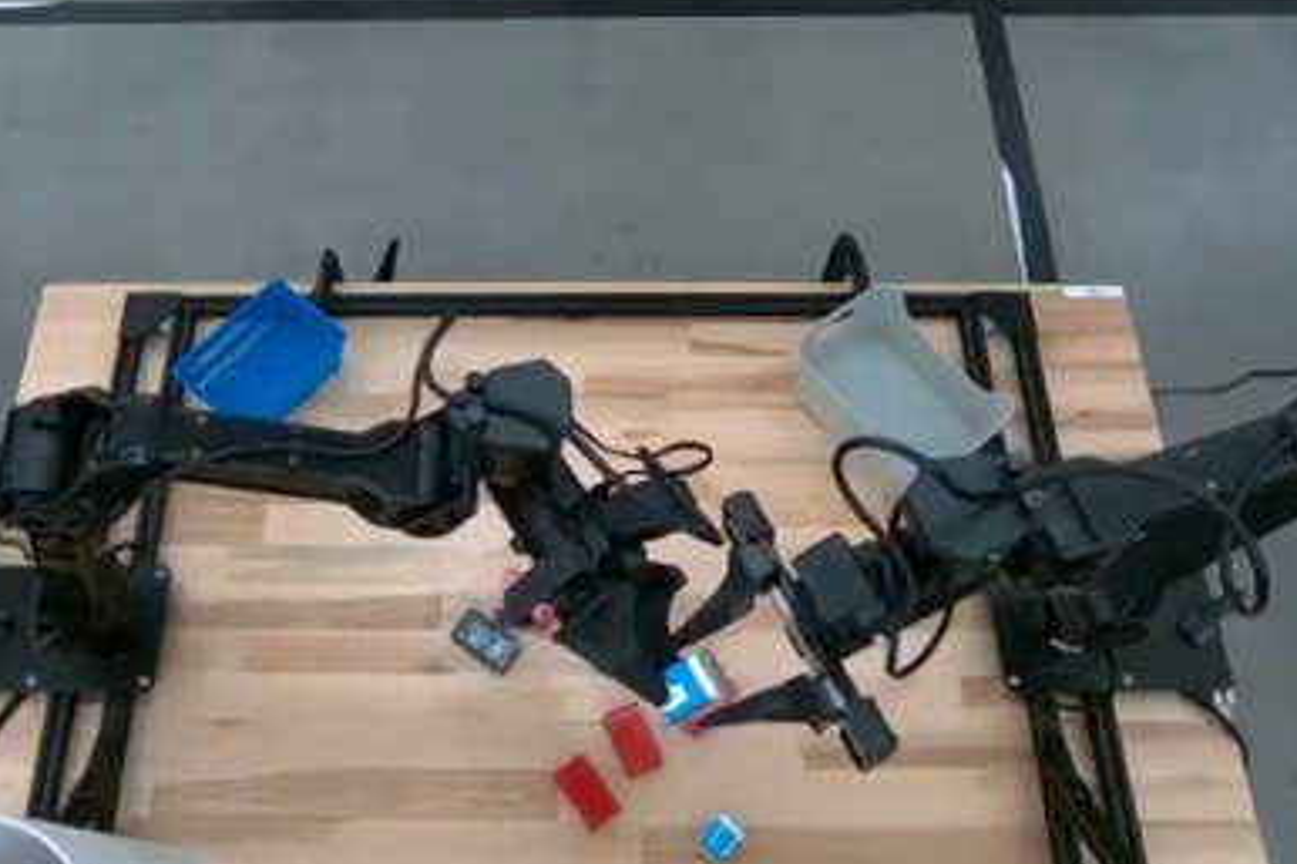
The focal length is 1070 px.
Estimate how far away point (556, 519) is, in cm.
69.5
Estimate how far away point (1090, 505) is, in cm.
64.6
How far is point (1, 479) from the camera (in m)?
0.679
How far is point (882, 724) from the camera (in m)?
0.601
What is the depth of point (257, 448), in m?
0.688
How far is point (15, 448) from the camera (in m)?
0.685
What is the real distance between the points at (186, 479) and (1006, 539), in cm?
49.2
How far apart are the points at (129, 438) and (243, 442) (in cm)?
6.8
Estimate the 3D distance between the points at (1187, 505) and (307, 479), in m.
0.545
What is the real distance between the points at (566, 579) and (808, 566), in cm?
13.6
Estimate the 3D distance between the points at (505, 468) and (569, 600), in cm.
9.1
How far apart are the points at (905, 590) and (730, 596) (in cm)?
10.3
